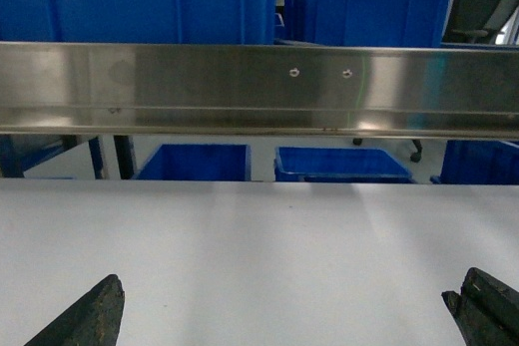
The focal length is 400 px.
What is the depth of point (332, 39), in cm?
90.3
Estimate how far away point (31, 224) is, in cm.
45.9
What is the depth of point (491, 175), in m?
0.905
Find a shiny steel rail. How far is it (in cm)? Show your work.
Location: (510, 107)
Edge pixels: (247, 46), (247, 133)
Span in the image = 133 − 46 = 87 px
True span ≈ 9.8 cm
Depth = focal length × true span / span in the image = 400 × 9.8 / 87 = 45.1 cm
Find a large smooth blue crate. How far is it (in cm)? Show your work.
Location: (343, 5)
Edge pixels: (285, 4), (449, 7)
Span in the image = √((449 − 285)² + (7 − 4)²) = 164 px
True span ≈ 35.1 cm
Depth = focal length × true span / span in the image = 400 × 35.1 / 164 = 85.6 cm
